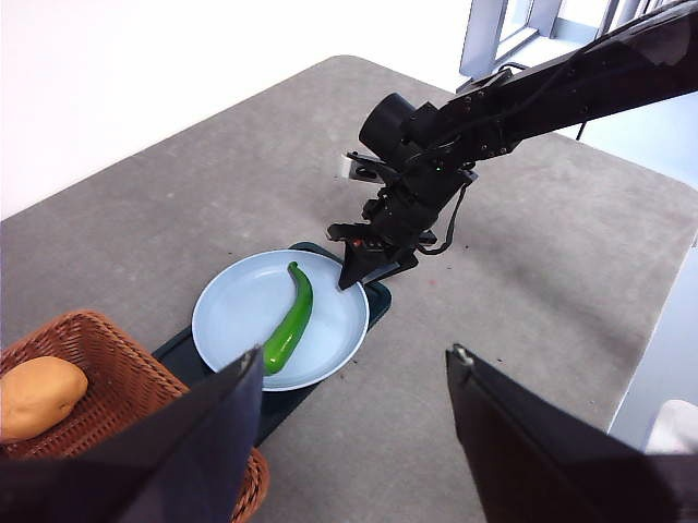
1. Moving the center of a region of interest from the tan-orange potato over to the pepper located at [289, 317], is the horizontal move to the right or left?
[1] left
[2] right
[2]
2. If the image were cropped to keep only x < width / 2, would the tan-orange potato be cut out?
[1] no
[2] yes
[1]
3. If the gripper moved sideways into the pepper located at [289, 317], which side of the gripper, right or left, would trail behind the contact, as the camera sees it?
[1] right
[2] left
[1]
